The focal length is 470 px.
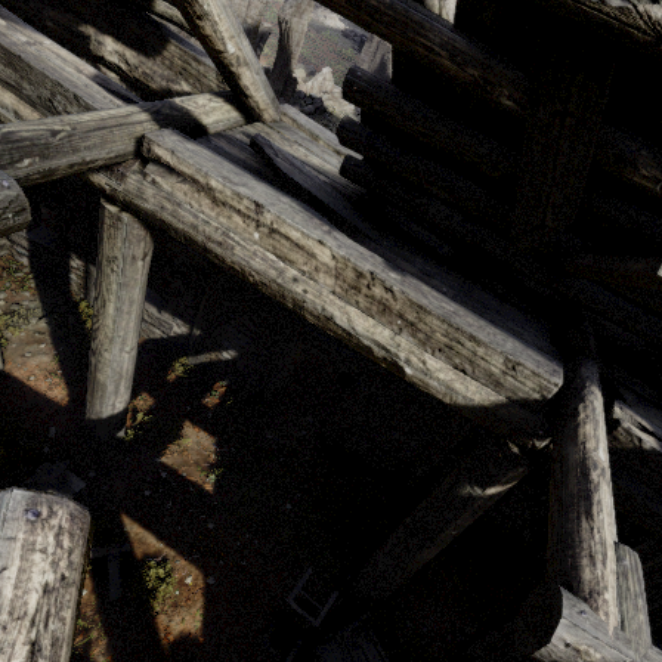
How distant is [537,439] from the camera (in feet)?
14.1

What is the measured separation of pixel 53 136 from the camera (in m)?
3.93

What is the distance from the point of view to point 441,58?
2.70 meters

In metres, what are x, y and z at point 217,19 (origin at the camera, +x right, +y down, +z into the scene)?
(-0.95, -2.63, 4.42)

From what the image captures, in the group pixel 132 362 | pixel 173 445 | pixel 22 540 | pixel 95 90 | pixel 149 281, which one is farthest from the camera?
pixel 149 281

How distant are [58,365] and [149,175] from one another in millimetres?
5795

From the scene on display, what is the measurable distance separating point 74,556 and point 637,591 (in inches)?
115

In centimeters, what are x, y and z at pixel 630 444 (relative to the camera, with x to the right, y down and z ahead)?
(267, 102, 399)

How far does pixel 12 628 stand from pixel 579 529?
2.96m

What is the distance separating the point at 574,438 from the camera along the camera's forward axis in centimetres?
360

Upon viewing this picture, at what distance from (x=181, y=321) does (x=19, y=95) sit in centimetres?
501

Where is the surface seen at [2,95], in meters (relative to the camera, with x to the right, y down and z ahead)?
(-3.12, -2.20, 4.95)

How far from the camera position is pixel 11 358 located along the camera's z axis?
8747mm

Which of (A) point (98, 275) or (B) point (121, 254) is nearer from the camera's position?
(B) point (121, 254)

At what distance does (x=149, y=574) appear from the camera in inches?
251

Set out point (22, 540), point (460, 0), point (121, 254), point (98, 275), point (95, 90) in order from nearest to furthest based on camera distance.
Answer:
point (22, 540) < point (460, 0) < point (95, 90) < point (121, 254) < point (98, 275)

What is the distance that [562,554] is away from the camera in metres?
2.74

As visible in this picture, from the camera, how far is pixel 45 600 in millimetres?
1383

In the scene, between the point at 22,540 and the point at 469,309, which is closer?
the point at 22,540

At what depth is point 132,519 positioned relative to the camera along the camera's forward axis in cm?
705

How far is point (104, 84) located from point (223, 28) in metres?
1.37

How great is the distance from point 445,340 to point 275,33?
3804 centimetres

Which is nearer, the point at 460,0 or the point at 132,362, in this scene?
the point at 460,0
